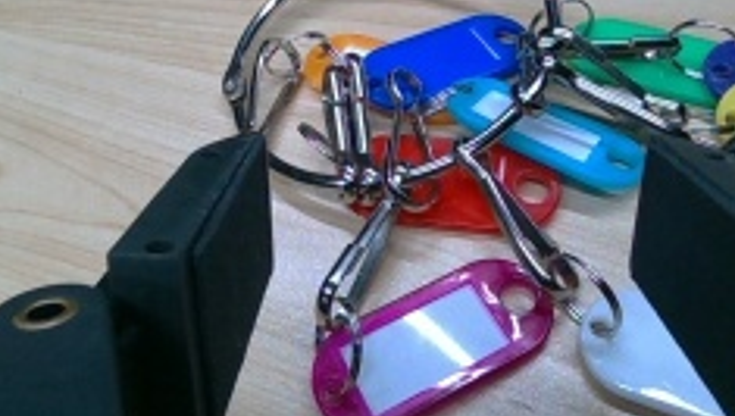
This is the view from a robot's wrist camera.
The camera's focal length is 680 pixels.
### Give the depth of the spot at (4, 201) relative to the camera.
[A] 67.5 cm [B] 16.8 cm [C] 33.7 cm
[B]

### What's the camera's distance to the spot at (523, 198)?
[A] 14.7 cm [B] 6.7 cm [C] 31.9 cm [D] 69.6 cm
[A]

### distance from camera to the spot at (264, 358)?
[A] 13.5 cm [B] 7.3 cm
[A]

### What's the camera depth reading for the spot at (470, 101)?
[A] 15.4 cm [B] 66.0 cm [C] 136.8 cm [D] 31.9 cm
[A]

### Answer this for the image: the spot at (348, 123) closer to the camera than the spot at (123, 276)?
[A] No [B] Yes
[A]

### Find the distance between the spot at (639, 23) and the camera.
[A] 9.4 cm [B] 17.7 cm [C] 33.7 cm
[B]

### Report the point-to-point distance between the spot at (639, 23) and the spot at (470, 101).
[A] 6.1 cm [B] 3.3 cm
[A]

